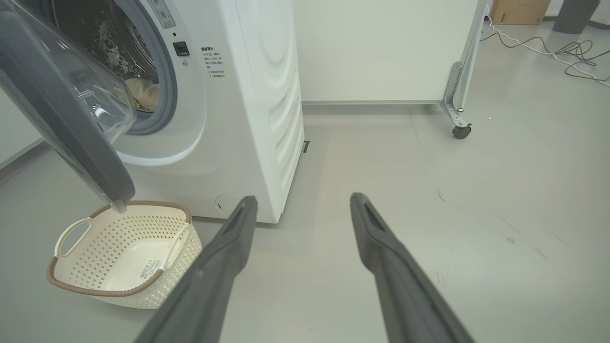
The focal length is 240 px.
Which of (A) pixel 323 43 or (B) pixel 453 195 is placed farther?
(A) pixel 323 43

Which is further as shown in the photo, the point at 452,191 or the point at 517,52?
the point at 517,52

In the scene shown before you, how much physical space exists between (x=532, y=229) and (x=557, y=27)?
8.903ft

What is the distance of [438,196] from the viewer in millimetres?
718

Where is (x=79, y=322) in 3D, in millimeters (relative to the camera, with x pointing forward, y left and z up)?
(529, 527, -358)

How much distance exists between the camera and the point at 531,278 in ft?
1.675

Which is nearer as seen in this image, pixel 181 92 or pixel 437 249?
pixel 181 92

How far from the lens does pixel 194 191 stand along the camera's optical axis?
620 millimetres

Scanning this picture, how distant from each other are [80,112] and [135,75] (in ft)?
1.679

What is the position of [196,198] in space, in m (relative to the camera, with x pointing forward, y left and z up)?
(0.641, 0.291, -0.076)

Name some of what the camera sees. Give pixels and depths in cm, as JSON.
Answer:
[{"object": "clothes", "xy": [145, 95], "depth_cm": 58.3}]

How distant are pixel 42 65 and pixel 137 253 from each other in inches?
23.61

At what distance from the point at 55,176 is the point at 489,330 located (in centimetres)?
159.4

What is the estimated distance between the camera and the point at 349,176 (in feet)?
2.671

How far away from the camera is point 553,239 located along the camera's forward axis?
22.54 inches

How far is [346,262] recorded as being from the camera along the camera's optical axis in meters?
0.583

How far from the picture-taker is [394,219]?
66.8 cm

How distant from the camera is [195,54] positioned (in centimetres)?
38.3
